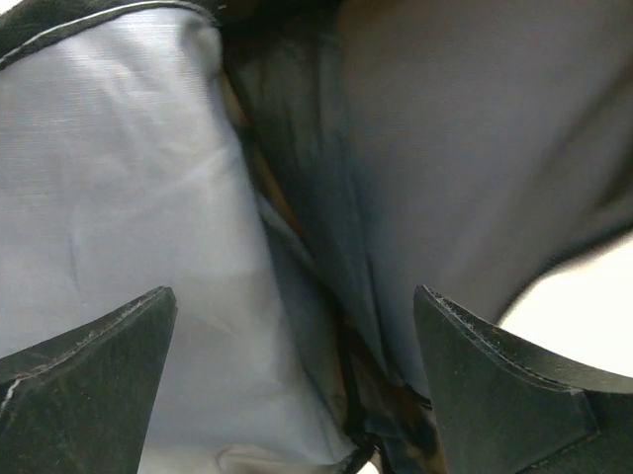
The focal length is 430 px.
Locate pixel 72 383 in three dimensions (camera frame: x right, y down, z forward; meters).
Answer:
(-0.048, 0.029, 0.084)

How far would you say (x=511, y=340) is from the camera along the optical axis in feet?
0.315

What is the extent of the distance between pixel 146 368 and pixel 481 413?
8.9cm

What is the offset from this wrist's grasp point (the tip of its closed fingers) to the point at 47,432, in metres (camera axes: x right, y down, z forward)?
(-0.040, 0.015, -0.073)

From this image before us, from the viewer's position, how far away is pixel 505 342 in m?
0.095

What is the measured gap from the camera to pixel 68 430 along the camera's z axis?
0.270 feet

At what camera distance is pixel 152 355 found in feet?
0.414

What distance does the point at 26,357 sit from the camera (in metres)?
0.085

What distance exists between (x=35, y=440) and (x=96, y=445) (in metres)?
0.023

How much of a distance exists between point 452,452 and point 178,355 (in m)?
0.112

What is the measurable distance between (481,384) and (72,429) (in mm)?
84

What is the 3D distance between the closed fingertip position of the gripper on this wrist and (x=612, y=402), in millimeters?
107

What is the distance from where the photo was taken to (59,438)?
3.13 inches

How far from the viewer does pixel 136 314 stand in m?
0.116

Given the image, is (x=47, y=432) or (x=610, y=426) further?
(x=47, y=432)

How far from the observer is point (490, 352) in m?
0.088

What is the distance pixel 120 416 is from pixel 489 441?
8.6 cm

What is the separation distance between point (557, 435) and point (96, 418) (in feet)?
0.295

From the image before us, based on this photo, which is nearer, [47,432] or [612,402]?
[612,402]

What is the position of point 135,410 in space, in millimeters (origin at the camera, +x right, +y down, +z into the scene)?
(-49, 47, 114)

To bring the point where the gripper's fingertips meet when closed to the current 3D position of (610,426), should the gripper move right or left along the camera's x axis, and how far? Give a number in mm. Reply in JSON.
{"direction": "right", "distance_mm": 45}

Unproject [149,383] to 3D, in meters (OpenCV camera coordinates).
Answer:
(-0.049, 0.043, 0.124)

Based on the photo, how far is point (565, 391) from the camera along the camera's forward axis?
0.061 metres
